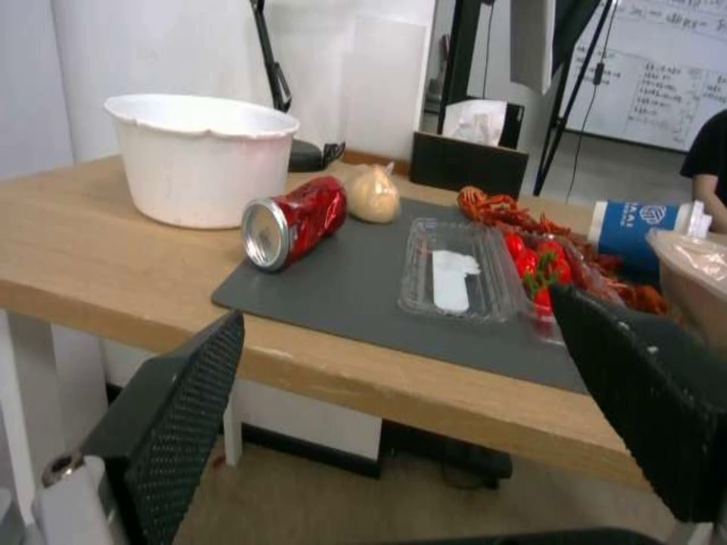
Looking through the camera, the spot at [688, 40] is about 2135 mm away.
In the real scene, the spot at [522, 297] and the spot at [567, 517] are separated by 1143 mm, point to point.
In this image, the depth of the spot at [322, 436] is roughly 1199 mm.
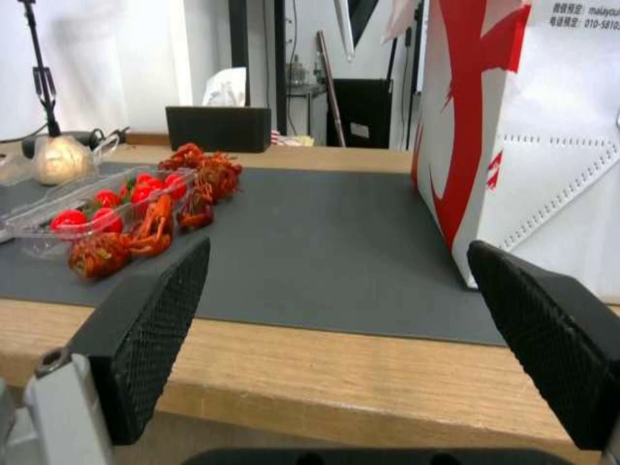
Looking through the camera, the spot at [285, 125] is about 1484 mm away.
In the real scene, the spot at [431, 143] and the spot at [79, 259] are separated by 366 mm, point to point.
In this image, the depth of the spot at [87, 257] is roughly 268 mm.
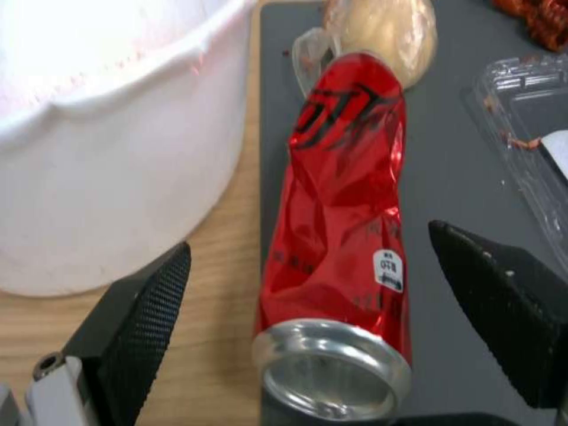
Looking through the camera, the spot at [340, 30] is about 252 mm away.
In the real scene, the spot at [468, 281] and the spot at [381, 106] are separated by 94 mm, point to point.
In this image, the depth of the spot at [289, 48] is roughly 327 mm.
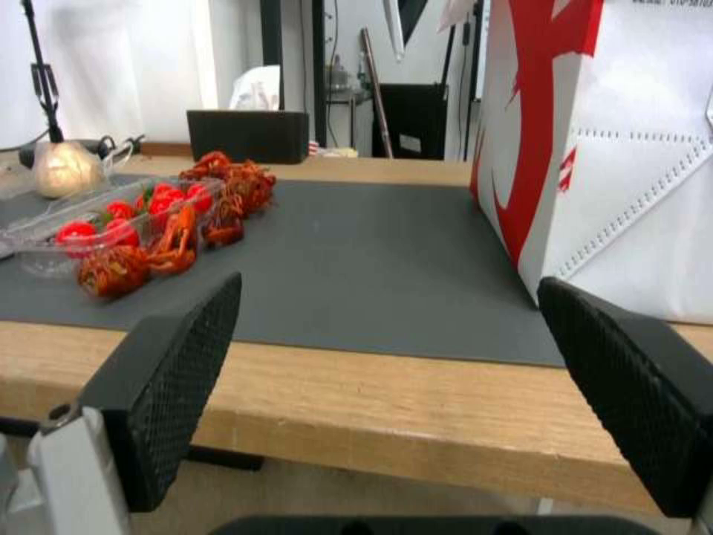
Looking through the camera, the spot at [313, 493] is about 1100 mm away.
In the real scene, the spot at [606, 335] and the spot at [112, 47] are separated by 1049 mm, point to point.
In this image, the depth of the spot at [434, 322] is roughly 255 mm.
